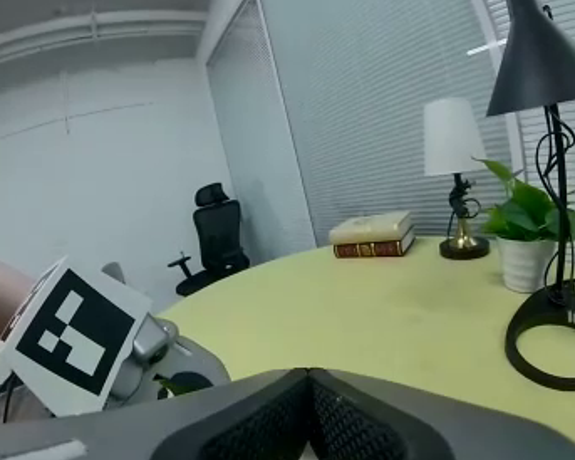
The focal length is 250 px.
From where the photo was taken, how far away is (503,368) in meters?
0.208

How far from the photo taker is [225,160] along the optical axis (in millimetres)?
2507

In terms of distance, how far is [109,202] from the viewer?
2.061 meters

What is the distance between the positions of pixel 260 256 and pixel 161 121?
63.77 inches

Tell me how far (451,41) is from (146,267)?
102.81 inches

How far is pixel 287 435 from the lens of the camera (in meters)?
0.086

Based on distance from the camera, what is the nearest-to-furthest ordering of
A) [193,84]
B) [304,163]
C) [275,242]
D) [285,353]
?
[285,353] → [304,163] → [275,242] → [193,84]

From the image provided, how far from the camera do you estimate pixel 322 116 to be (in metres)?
1.207

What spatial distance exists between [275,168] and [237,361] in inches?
57.58

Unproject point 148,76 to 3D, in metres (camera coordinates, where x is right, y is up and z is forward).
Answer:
(-1.410, 1.525, 2.179)

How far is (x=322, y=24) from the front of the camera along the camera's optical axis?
102.2cm

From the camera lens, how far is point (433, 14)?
62.4cm

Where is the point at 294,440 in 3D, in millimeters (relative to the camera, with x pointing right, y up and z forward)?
(1, -89, 89)

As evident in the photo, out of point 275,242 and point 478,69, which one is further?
point 275,242

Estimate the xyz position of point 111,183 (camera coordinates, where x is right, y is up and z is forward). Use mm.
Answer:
(-1598, 419, 2066)

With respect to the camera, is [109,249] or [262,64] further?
[109,249]

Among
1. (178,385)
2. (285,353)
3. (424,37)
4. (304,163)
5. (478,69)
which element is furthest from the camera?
(304,163)

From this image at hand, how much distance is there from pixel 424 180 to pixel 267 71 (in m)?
1.233

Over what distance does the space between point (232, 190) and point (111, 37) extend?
187.1 centimetres

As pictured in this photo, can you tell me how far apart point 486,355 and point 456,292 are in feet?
0.578

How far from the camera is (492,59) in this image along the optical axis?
533 millimetres

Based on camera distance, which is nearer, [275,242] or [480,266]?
[480,266]

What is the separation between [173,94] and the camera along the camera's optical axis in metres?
2.297
